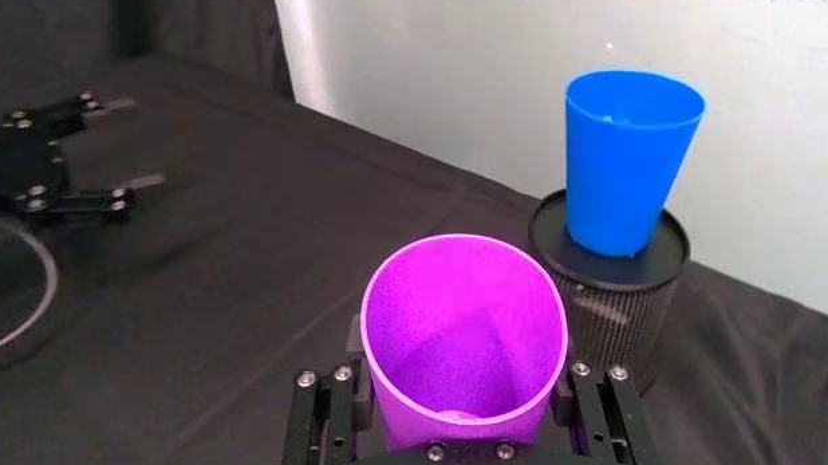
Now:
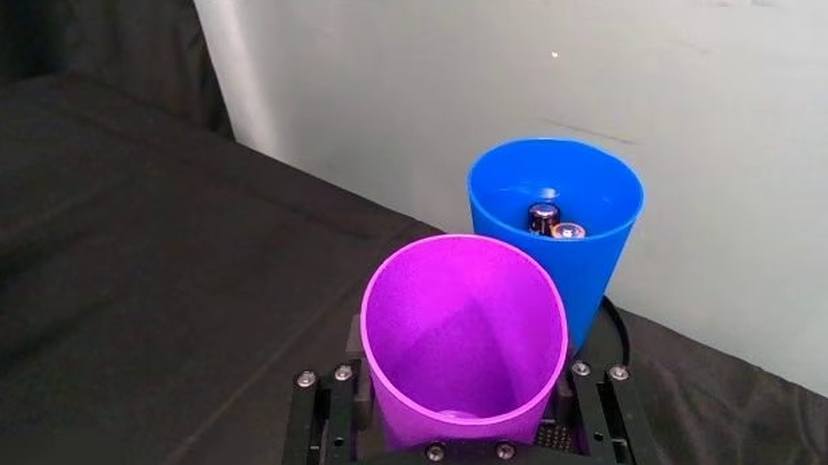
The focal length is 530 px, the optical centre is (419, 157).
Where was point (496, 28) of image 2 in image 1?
[554, 20]
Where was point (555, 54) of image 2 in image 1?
[609, 44]
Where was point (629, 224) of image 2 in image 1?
[695, 123]
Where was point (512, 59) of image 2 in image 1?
[568, 49]
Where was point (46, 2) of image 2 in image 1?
out of view
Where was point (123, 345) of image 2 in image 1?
[243, 261]
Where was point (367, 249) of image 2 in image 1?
[445, 198]
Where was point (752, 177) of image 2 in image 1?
[796, 161]
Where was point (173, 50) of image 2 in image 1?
[252, 38]
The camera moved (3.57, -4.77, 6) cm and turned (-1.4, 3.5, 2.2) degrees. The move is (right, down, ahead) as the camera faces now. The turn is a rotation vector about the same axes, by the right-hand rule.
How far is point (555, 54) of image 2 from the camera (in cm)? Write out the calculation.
In image 1: (609, 44)
Lens distortion: small
With the camera's turn undone = (609, 44) rotated by (1.4, -3.5, -2.2) degrees = (570, 26)
Disparity in y = 26 - 54 = -28 px
Pixels from centre = 26 - 157 = -131 px
Depth = (focal length · move down - pixels from centre · move ahead) / disparity = (530 · (-4.77) - (-131) · 6) / (-28) = (-2528.1 - (-786)) / (-28) = -1742.1 / (-28) = 62.2 cm
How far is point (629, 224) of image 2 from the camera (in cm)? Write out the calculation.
In image 1: (695, 123)
Lens distortion: small
With the camera's turn undone = (695, 123) rotated by (1.4, -3.5, -2.2) degrees = (654, 101)
Disparity in y = 101 - 224 = -123 px
Pixels from centre = 101 - 157 = -56 px
Depth = (focal length · move down - pixels from centre · move ahead) / disparity = (530 · (-4.77) - (-56) · 6) / (-123) = (-2528.1 - (-336)) / (-123) = -2192.1 / (-123) = 17.8 cm
